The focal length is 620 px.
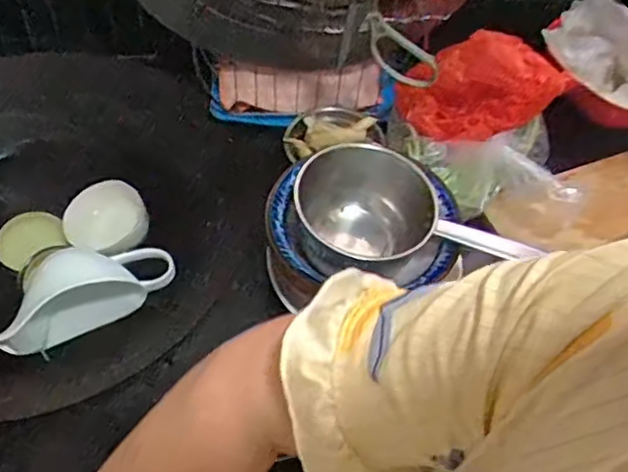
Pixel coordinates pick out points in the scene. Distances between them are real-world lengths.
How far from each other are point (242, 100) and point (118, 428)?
1.476ft

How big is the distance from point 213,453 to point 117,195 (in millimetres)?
582

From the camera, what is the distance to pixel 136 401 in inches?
25.32

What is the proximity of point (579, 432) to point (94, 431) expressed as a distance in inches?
20.40

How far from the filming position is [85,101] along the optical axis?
871mm

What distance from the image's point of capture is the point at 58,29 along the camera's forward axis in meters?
0.874

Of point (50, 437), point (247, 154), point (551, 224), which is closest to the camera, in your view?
point (50, 437)

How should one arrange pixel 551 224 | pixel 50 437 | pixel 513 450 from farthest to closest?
pixel 551 224 > pixel 50 437 > pixel 513 450

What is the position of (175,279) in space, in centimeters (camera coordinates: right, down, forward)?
(-17.5, 5.5, 78.7)

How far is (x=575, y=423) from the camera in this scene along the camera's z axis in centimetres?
23.8

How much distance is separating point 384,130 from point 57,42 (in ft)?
1.613

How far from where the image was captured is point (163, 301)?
78.7cm

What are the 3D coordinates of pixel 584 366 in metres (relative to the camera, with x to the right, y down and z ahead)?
(0.105, 0.051, 0.241)

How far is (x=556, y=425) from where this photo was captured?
242 mm

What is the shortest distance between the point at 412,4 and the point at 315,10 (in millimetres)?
119

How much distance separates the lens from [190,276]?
795 mm

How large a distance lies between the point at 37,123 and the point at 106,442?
19.41 inches

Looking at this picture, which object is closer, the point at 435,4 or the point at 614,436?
the point at 614,436

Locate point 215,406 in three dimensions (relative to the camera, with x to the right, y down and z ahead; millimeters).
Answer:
(-55, 95, 345)

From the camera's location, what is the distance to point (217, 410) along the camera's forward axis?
13.56 inches

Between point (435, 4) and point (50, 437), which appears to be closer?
point (50, 437)

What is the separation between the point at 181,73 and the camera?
850mm

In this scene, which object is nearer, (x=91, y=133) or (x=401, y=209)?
(x=401, y=209)
